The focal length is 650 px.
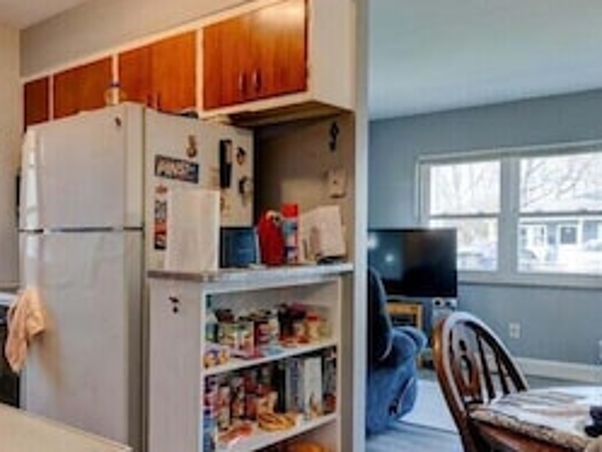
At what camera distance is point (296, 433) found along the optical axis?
270cm

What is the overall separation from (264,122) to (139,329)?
1.20 m

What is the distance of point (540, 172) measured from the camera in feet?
21.4

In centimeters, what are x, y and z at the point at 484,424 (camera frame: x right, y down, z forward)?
(43, 49, 166)

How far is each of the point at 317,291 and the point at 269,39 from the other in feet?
3.61

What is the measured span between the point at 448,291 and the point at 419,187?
4.25 feet

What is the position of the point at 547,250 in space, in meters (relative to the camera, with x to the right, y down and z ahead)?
(2.18, 0.24, 6.47)

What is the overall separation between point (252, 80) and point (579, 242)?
14.5ft

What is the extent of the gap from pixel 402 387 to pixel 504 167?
126 inches

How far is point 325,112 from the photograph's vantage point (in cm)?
293

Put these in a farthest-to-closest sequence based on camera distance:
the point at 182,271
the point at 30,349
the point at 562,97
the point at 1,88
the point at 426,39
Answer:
the point at 562,97 → the point at 426,39 → the point at 1,88 → the point at 30,349 → the point at 182,271

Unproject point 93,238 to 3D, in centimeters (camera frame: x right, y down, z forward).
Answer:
(-83, 5, 245)

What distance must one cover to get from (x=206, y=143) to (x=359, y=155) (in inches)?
26.4

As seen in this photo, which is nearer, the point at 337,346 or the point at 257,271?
the point at 257,271

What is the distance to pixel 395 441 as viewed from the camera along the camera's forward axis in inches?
160

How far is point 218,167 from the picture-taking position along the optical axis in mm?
2882

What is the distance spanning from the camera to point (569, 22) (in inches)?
175

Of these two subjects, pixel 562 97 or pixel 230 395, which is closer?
pixel 230 395

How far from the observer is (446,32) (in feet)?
14.9

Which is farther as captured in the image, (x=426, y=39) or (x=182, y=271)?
(x=426, y=39)

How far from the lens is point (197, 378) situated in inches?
86.1

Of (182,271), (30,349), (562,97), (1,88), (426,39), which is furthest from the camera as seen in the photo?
(562,97)

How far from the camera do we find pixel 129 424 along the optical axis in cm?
238
